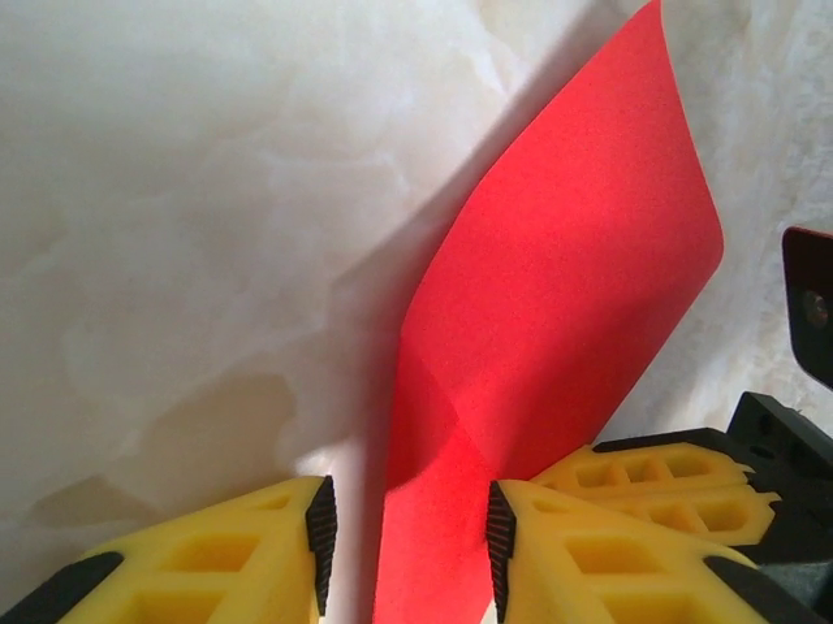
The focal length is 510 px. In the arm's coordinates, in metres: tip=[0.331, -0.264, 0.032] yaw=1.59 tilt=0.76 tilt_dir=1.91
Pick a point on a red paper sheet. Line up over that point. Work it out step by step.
Red paper sheet: at (582, 247)
Where the gripper would land: (358, 467)
Error right in the picture ≈ 0.068 m
Error up in the picture ≈ 0.042 m
Picture right, in the arm's axes = (cos(yaw), sin(yaw)) = (cos(1.59), sin(1.59)) = (-0.019, 1.000)
Picture up, in the arm's axes = (-sin(yaw), cos(yaw)) = (-1.000, -0.019)
Move = error right × picture right + error up × picture up = 0.068 × (-0.019, 1.000) + 0.042 × (-1.000, -0.019) = (-0.043, 0.067) m
New position = tip + move = (0.331, -0.264) + (-0.043, 0.067) = (0.288, -0.197) m
Length of the move = √((-0.043)² + 0.067²) = 0.080 m
Lined up before moving (within 0.02 m)? 0.080 ≥ 0.02, so no
